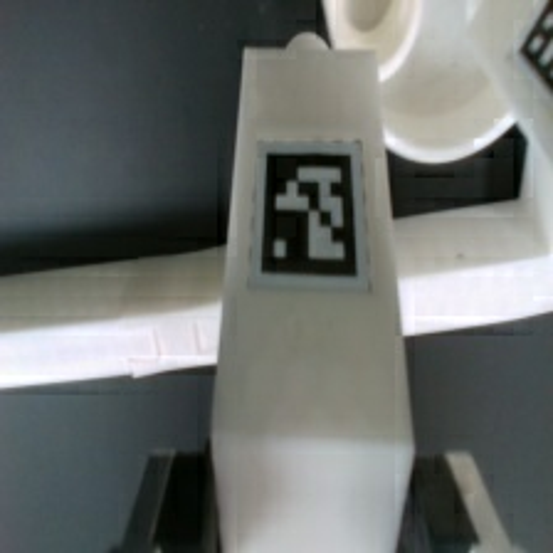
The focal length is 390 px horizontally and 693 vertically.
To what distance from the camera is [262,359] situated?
0.240 ft

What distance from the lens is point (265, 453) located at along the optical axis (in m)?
0.069

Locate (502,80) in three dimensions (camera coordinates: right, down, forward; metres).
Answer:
(0.075, -0.037, 0.133)

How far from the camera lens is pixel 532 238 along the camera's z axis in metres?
0.183

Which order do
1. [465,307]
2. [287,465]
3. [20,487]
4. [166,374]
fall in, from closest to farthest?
1. [287,465]
2. [465,307]
3. [166,374]
4. [20,487]

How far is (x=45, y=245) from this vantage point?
213mm

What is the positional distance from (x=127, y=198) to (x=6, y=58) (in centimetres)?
6.3

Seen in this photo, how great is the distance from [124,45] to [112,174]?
39 millimetres

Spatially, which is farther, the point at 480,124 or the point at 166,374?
the point at 166,374

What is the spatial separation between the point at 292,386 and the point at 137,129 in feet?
0.491

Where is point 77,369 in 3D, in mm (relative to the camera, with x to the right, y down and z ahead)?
(-103, 28, 199)

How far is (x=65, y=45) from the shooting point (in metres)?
0.179

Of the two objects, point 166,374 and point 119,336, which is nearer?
point 119,336

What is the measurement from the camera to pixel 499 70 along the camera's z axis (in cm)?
13.4

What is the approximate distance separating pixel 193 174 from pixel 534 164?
0.546 ft

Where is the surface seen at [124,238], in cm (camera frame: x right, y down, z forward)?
(-8.4, -1.0, 21.1)

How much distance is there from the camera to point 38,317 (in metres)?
0.197

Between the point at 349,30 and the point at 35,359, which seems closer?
the point at 349,30

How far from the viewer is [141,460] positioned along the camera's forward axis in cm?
26.9

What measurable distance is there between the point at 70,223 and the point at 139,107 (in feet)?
0.187

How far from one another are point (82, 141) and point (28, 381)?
0.075m

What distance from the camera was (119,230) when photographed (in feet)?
0.688

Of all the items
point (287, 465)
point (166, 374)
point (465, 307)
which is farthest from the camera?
point (166, 374)
